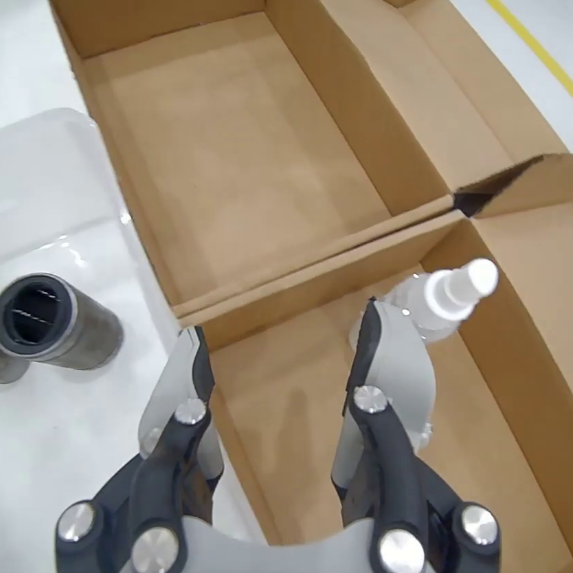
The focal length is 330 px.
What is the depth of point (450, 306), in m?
0.152
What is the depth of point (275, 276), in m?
0.207
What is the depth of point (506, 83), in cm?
36.9
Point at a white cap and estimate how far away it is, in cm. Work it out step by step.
Position in the image: (455, 291)
Edges: (428, 302), (498, 280)
Size in the image = √((498 - 428)² + (302 - 280)²) = 73 px
True size ≈ 3.2 cm
Distance = focal length × true size / size in the image = 330 × 3.2 / 73 = 14.5 cm
